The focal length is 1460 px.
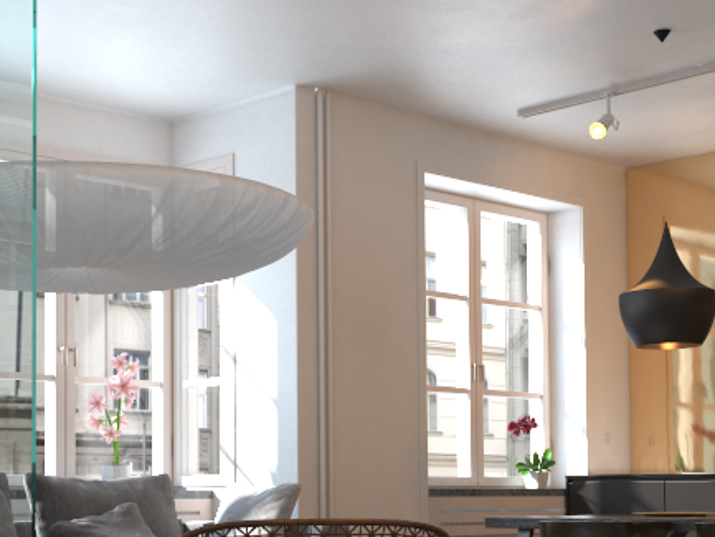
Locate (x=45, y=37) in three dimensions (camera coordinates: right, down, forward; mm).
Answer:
(-1372, -1013, 6454)

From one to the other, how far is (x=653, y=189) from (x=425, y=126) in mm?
1891

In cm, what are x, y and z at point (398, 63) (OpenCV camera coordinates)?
(18, -95, 701)

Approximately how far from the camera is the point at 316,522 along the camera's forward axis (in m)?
3.18

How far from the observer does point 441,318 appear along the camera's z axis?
53.9 meters

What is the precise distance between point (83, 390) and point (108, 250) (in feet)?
170

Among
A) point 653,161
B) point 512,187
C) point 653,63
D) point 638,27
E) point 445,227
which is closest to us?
point 638,27

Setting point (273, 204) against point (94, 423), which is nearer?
point (273, 204)

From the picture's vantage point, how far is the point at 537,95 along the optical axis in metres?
7.62

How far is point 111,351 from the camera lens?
55585 millimetres

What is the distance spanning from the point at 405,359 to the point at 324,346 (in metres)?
0.64

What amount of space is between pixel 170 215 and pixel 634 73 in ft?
12.7

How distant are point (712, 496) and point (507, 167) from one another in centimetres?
214

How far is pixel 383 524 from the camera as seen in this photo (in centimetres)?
324

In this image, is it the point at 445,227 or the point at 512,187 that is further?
the point at 445,227

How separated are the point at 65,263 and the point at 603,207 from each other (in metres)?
5.46

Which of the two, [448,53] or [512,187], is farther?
[512,187]

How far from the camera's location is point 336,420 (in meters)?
7.23

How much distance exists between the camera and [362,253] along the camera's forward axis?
751cm

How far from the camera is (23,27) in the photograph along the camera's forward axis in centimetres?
270

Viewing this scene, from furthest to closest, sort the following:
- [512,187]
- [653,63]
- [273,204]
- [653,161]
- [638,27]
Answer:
1. [653,161]
2. [512,187]
3. [653,63]
4. [638,27]
5. [273,204]

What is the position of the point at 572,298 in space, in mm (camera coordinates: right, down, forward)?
(1275, 187, 8923)

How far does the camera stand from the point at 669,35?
22.1 ft
